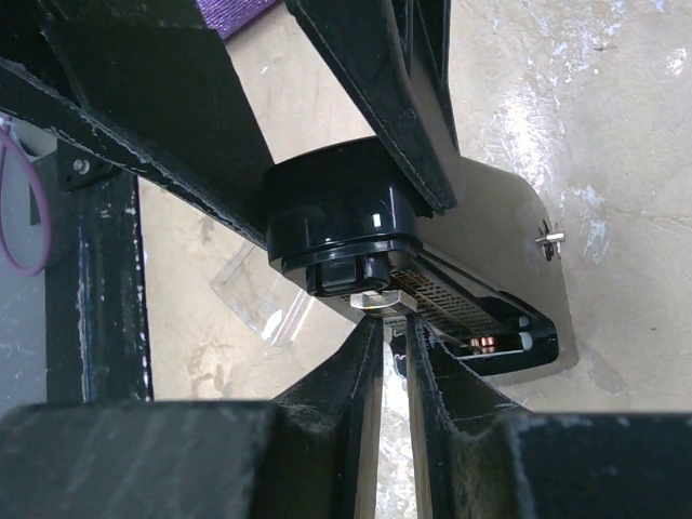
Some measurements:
The spot at pixel (127,50) closer than the spot at pixel (576,324)?
A: Yes
B: No
Answer:
A
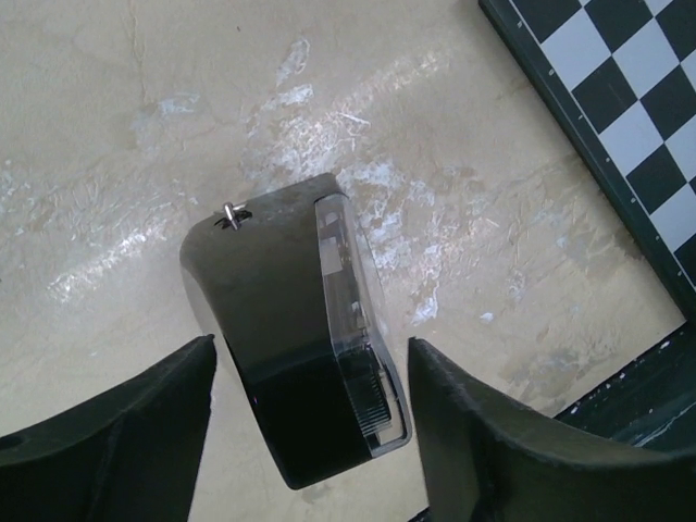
The spot at pixel (128,386) closer than the spot at pixel (622,274)?
A: No
B: Yes
Answer:
B
